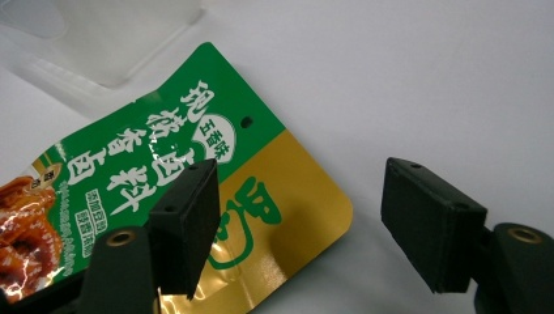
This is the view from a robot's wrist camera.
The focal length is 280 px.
Q1. Which is at less depth: pixel (435, 60) or pixel (416, 177)?
A1. Pixel (416, 177)

Q2. From the camera, how far is pixel (90, 157)? No need to be exact.
A2. 17 centimetres

Q3. how far away is pixel (244, 300) from the camera in this shot
No need to be exact.
A3. 11 centimetres

Q4. What's the camera depth reading for pixel (410, 56)? No need to be exact.
A4. 16 centimetres

